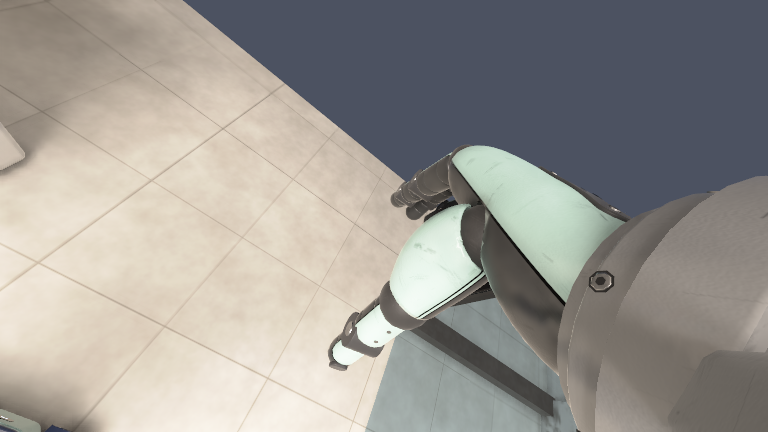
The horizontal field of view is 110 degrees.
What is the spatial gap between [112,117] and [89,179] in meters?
0.33

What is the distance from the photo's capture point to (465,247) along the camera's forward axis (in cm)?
8.7

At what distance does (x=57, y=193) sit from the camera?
3.389ft

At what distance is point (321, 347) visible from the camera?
4.316ft

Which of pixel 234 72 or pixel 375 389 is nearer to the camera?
pixel 375 389

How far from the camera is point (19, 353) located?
84.3cm

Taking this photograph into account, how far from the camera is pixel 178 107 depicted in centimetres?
140.8

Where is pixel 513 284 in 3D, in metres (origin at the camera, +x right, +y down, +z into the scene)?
(0.031, 0.016, 0.066)

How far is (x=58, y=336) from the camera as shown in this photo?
897mm

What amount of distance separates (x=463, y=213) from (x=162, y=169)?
1577 mm

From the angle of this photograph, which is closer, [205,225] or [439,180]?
[439,180]

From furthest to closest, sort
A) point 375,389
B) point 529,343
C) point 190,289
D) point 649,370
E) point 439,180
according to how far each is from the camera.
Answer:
1. point 375,389
2. point 190,289
3. point 439,180
4. point 529,343
5. point 649,370

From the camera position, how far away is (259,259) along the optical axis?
1.32 m

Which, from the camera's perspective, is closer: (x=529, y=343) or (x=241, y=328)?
(x=529, y=343)

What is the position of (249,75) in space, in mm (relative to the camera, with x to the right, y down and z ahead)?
(-852, -890, 1729)

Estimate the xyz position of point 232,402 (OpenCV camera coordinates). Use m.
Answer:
(-0.590, 0.726, 1.063)

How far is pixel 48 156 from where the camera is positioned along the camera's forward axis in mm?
1061

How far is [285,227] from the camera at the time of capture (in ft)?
4.78

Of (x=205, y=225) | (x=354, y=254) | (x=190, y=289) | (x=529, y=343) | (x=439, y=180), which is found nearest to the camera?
(x=529, y=343)

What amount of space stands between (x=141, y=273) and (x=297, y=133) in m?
1.09

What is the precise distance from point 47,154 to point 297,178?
3.186ft

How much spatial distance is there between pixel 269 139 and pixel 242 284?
855 millimetres

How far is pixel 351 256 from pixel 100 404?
1089 mm
